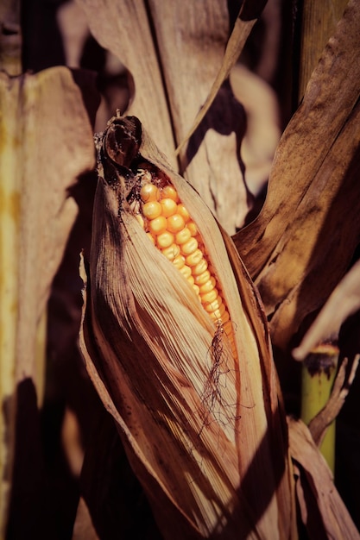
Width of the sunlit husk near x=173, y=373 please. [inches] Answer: Around 3.3 inches, I'd say.
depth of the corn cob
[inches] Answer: About 9.8 inches.
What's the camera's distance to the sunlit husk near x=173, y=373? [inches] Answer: Roughly 10.1 inches.
